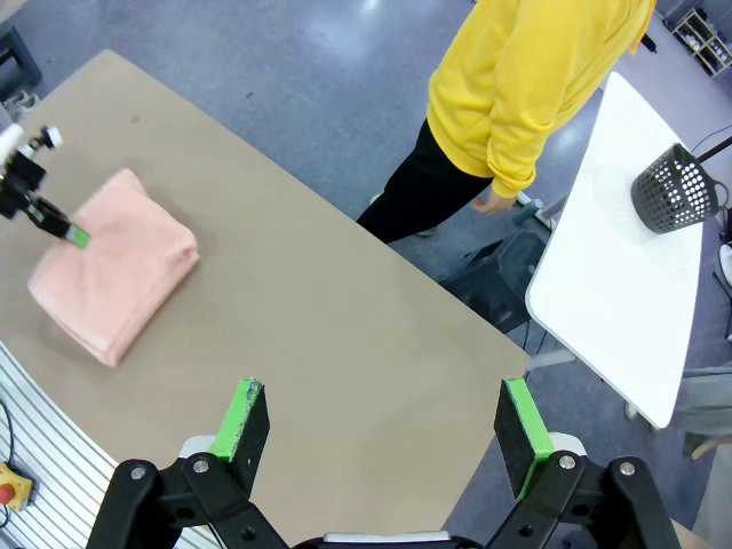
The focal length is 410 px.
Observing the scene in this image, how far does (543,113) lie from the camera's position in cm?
63.0

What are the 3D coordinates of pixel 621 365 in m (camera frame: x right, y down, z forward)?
(0.623, 0.203, 0.873)

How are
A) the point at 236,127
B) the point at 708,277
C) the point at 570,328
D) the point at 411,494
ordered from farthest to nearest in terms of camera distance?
the point at 708,277
the point at 236,127
the point at 570,328
the point at 411,494

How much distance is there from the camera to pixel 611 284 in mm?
932

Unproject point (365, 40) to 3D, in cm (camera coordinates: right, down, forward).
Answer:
(-1.3, -139.4, 211.3)

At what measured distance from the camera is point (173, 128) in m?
0.727

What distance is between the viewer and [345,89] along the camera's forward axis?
1.955m

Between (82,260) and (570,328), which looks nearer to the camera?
(82,260)

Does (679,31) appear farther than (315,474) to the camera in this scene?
Yes

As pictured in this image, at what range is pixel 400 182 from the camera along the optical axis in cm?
106.3

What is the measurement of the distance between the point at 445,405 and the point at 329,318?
26.0cm

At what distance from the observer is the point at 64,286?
52.8 cm

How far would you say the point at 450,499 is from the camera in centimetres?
66.9

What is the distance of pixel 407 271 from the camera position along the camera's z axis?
2.530ft

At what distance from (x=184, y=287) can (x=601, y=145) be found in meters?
1.193

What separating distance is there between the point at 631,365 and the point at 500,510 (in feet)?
3.588

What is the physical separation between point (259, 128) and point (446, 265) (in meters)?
1.048
